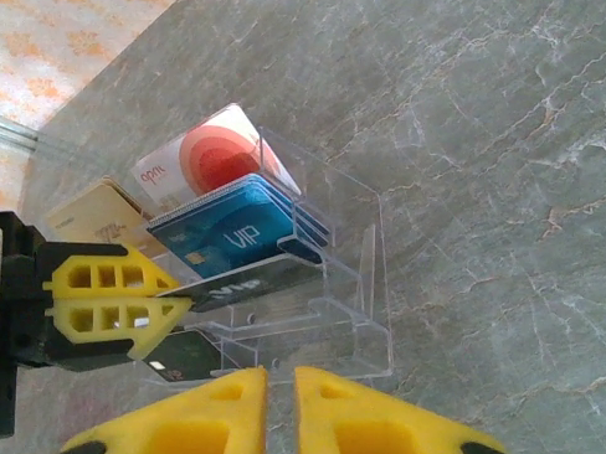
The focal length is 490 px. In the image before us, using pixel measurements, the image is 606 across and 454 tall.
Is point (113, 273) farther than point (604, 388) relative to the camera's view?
Yes

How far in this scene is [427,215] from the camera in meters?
0.265

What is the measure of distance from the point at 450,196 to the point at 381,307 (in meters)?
0.069

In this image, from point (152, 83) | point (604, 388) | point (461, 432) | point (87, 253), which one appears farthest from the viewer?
point (152, 83)

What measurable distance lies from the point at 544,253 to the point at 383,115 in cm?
13.0

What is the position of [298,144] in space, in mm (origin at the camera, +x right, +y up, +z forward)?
(-3, 60, 349)

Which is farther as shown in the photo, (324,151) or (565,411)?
(324,151)

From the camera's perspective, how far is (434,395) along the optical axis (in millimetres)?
236

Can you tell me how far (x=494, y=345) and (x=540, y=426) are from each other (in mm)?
36

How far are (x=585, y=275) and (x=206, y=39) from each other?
0.418 m

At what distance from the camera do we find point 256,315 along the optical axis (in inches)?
12.61

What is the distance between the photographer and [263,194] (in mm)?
217

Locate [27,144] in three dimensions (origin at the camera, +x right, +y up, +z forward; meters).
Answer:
(-0.497, 0.149, 0.844)

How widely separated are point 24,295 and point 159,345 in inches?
5.32

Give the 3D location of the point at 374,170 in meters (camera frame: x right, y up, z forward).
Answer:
(0.043, 0.035, 0.297)

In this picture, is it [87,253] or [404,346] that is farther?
[404,346]

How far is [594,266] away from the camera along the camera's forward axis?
20.6 centimetres

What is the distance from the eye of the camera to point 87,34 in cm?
63.9

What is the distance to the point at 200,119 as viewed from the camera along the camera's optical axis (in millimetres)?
453

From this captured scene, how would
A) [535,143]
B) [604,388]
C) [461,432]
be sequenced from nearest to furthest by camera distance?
[461,432] → [604,388] → [535,143]

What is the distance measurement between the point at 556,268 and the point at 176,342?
8.60 inches

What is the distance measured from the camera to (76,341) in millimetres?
200

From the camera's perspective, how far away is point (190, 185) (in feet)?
0.835
